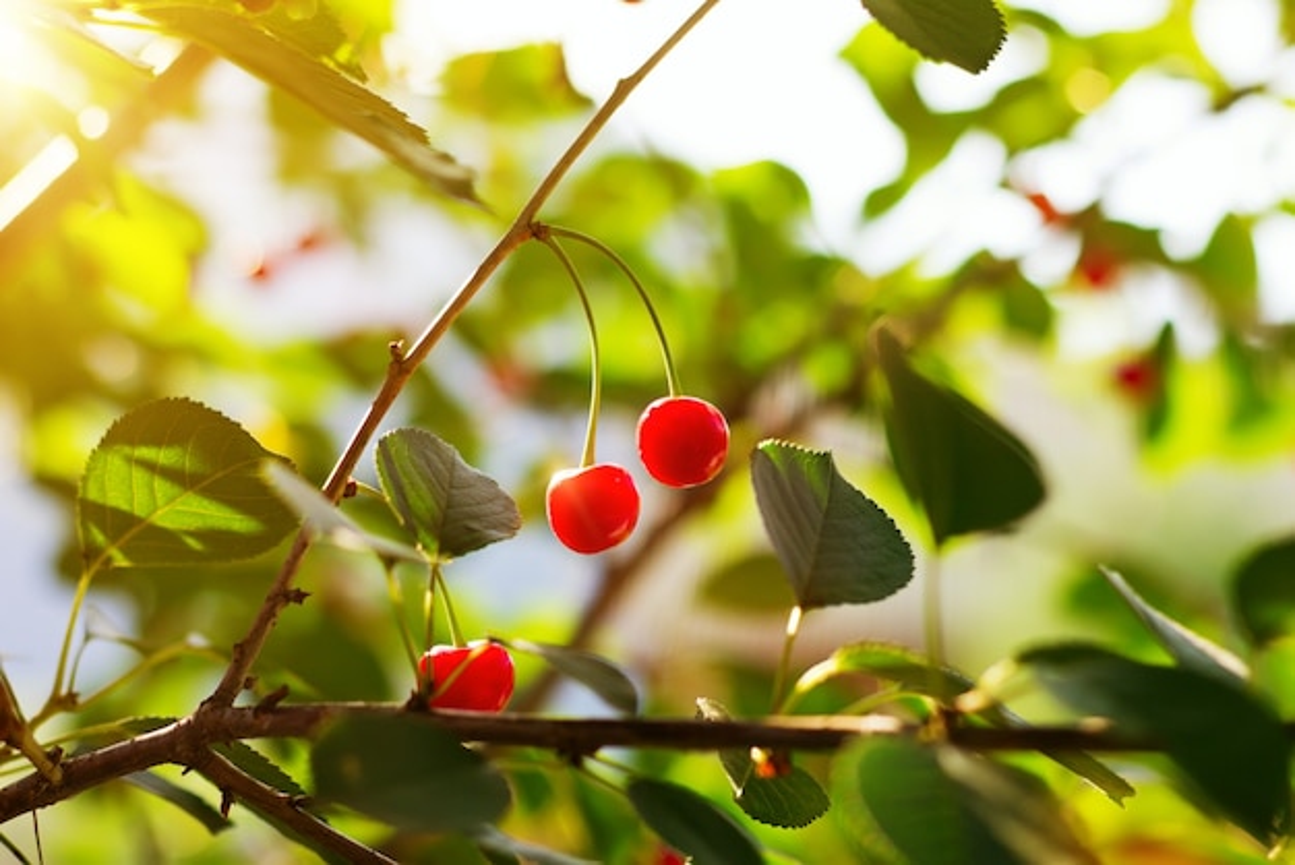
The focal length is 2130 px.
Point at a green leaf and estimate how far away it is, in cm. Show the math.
Position in the image: (946, 692)
Endpoints: (838, 650), (1132, 787)
Size in the image = sqrt((1132 - 838)^2 + (787 - 650)^2) = 324 px
True size ≈ 6.0 cm
Distance = focal length * true size / size in the image = 2130 * 6.0 / 324 = 39.4 cm
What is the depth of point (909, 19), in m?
0.413
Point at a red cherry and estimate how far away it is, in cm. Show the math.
Position in the image: (592, 508)
Endpoints: (549, 516), (638, 497)
Size in the image = sqrt((638 - 549)^2 + (516 - 497)^2) = 91 px
True size ≈ 2.0 cm
Distance = focal length * true size / size in the image = 2130 * 2.0 / 91 = 46.8 cm
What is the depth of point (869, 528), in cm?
41.1
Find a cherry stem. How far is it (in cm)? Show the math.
Position in the image: (592, 346)
Endpoints: (547, 226), (592, 464)
Size in the image = sqrt((592 - 547)^2 + (464 - 226)^2) = 242 px
True size ≈ 5.6 cm
Distance = focal length * true size / size in the image = 2130 * 5.6 / 242 = 49.3 cm
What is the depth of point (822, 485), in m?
0.416
